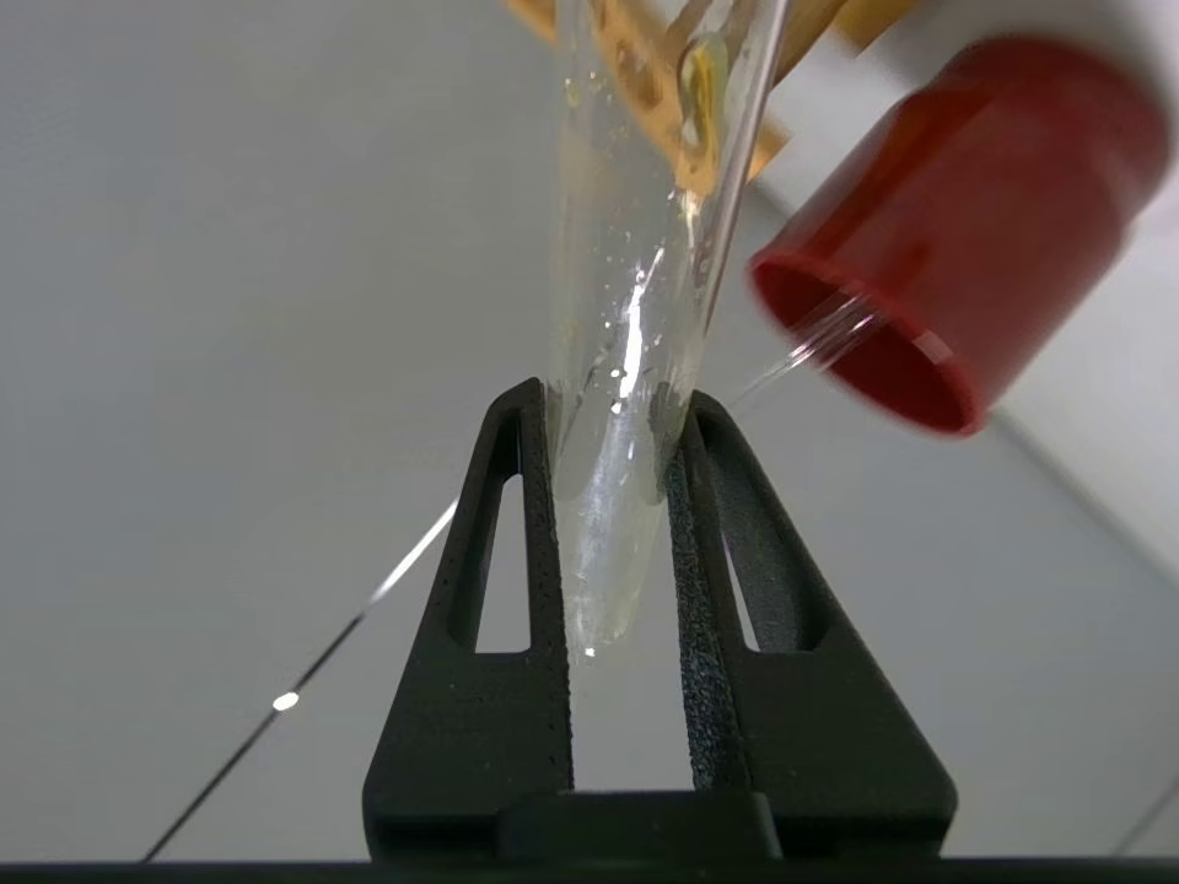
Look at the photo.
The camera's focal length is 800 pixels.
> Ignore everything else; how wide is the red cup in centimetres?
7.4 centimeters
